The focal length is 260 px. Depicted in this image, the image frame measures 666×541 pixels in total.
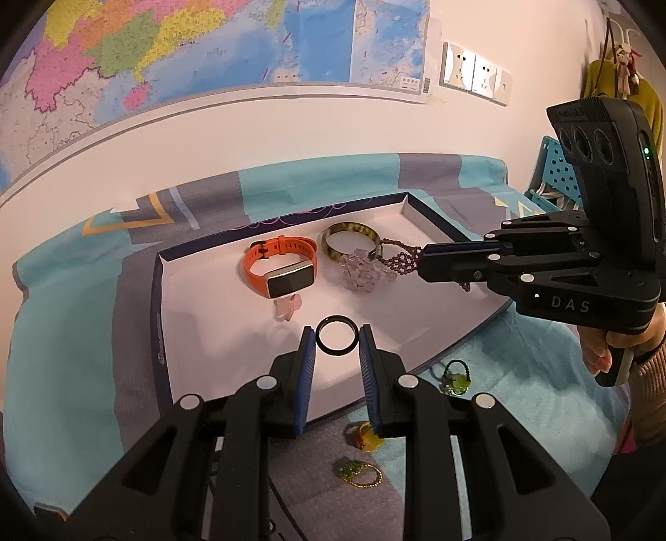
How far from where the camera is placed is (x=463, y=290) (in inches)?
9.09

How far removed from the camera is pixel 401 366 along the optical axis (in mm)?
89

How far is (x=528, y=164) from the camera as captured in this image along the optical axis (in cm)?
61.2

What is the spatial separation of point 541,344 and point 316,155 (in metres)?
0.365

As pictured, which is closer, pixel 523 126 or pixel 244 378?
pixel 244 378

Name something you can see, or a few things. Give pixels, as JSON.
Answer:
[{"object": "black ring", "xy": [336, 350]}, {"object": "purple bead bracelet", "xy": [400, 260]}, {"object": "blue pegboard", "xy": [562, 175]}]

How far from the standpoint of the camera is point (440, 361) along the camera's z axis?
0.576ft

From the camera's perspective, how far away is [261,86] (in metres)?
0.244

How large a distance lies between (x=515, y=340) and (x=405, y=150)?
0.347m

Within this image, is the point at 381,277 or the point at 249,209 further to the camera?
the point at 249,209

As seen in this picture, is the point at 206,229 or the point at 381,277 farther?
the point at 206,229

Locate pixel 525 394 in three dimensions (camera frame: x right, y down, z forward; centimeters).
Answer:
(15.7, 10.4, 14.9)

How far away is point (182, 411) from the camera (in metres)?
0.060

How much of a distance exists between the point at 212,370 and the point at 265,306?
0.226 ft

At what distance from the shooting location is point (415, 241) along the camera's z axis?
283 millimetres

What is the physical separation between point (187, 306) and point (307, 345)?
14.6 cm

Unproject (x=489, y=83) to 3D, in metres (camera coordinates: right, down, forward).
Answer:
(0.323, -0.388, 0.356)

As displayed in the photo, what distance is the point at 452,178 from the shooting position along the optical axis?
46.0cm
